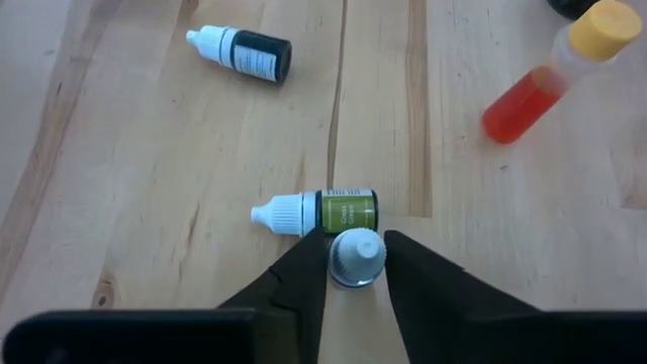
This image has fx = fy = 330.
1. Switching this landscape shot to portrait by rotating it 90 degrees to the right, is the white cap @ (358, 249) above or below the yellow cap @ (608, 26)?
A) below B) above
B
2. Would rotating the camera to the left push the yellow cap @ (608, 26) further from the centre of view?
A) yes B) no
A
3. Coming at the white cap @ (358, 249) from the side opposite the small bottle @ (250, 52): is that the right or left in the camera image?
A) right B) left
A
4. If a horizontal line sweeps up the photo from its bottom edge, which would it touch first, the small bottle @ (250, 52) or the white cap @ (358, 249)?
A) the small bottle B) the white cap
B
